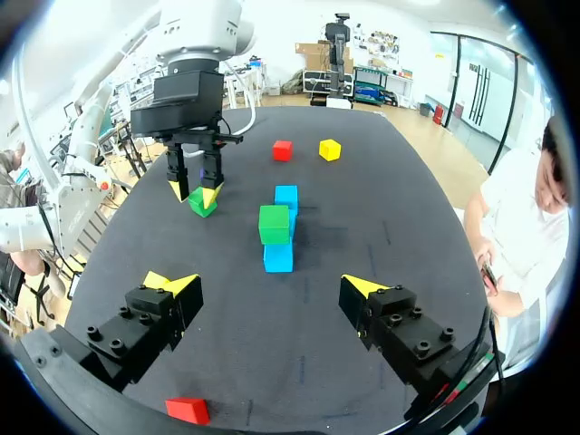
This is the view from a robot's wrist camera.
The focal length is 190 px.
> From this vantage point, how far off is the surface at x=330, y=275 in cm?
20.3 centimeters.
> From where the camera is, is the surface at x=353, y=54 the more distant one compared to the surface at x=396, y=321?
Yes.
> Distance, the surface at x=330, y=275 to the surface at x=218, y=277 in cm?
12.9 centimeters.
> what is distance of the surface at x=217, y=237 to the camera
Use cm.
24.8 centimeters.
